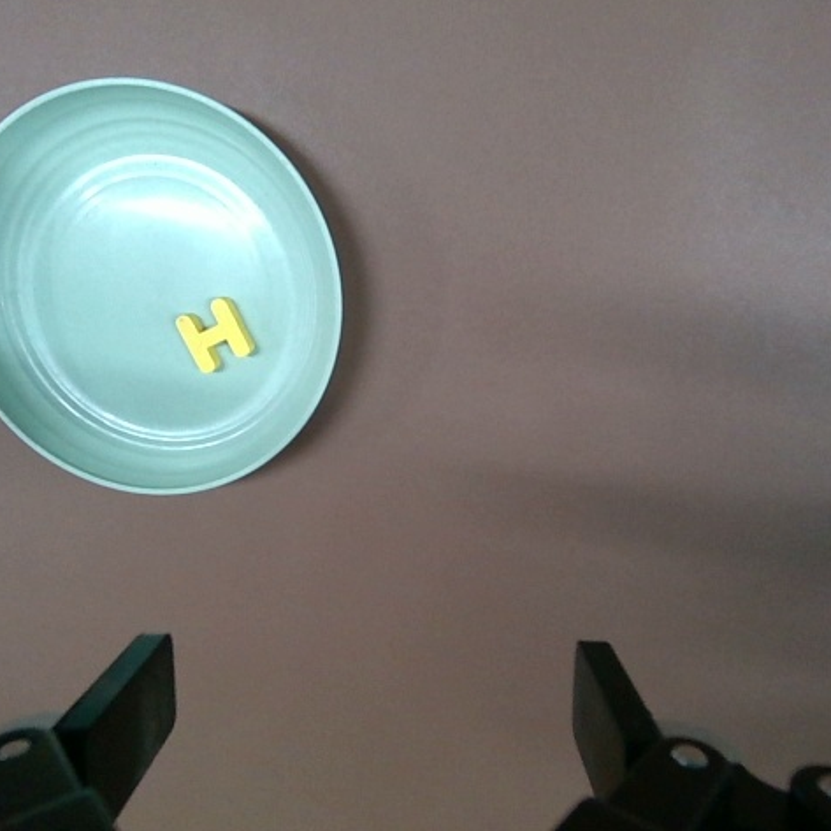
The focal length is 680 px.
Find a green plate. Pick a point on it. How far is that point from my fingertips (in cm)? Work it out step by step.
Where the fingertips would meet: pixel (375, 674), depth ≈ 16.4 cm
Green plate: pixel (122, 202), depth ≈ 33.9 cm
Ahead = object depth - fingertip depth = 33.9 - 16.4 = 17.5 cm
Right of the fingertips ≈ -13.8 cm
Down from the fingertips ≈ -16.9 cm
Distance = √(ahead² + right² + down²) = √(17.5² + (-13.8)² + (-16.9)²) = 28.0 cm
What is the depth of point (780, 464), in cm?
35.8
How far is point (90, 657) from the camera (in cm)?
41.4
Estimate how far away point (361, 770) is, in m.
0.42
